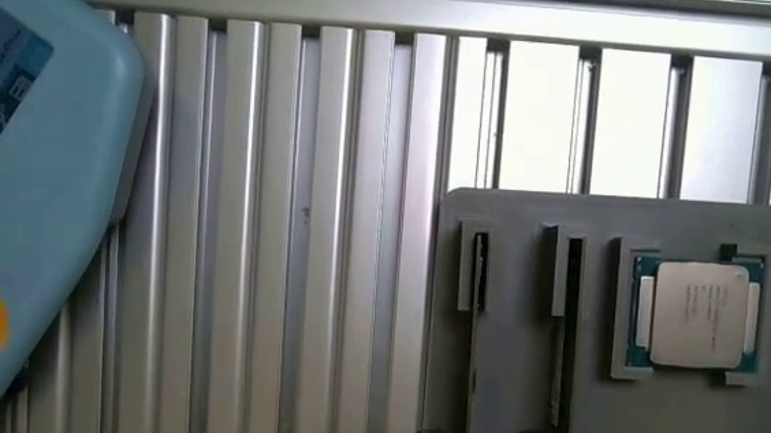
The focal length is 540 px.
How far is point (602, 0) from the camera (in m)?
0.233
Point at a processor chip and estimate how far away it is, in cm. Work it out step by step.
Pixel: (700, 299)
Edge pixels: (696, 366), (702, 262)
Span in the image = sqrt((702 - 696)**2 + (366 - 262)**2) = 104 px
Real span ~ 4.2 cm
Depth = focal length * real span / span in the image = 540 * 4.2 / 104 = 21.8 cm
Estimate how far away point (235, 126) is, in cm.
23.2
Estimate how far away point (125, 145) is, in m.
0.203
